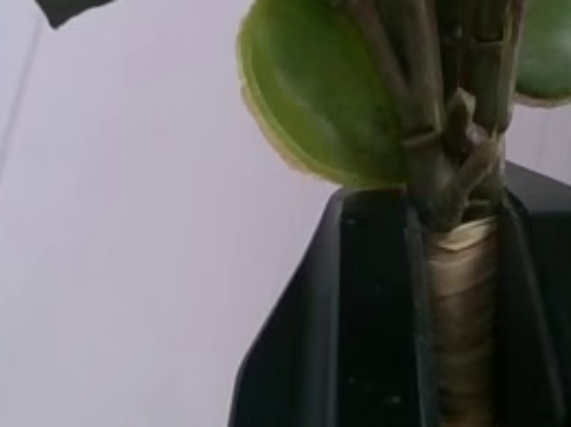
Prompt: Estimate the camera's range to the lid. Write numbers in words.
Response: not found

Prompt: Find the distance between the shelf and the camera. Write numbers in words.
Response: shelf not found

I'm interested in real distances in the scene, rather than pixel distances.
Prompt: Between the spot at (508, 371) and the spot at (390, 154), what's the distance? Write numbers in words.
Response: one inch

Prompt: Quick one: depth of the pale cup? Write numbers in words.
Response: not visible

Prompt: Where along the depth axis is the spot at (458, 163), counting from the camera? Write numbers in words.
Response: three inches

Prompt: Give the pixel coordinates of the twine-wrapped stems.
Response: (464, 331)

